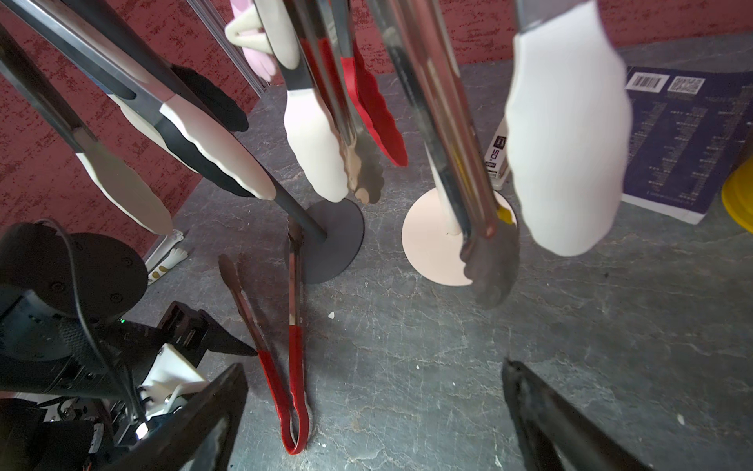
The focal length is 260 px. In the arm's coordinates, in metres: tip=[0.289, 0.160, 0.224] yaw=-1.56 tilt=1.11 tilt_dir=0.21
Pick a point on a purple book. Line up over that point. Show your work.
Purple book: pixel (684, 135)
Spot straight below the gripper: (452, 411)
Gap right in the image: about 0.284 m
Gap up in the image: about 0.229 m
Image right, in the arm's axes = (cos(yaw), sin(yaw)) = (cos(-1.56), sin(-1.56)) = (0.011, -1.000)
Image up, in the arm's axes = (-sin(yaw), cos(yaw)) = (1.000, 0.011)
Move = gap right * image right + gap up * image up = 0.284 * (0.011, -1.000) + 0.229 * (1.000, 0.011) = (0.232, -0.281) m
Target = tip + move = (0.289, 0.160) + (0.232, -0.281) = (0.521, -0.121) m
Distance to move = sqrt(0.232^2 + (-0.281)^2) = 0.364 m
Already lined up (within 0.02 m)? 0.364 >= 0.02, so no
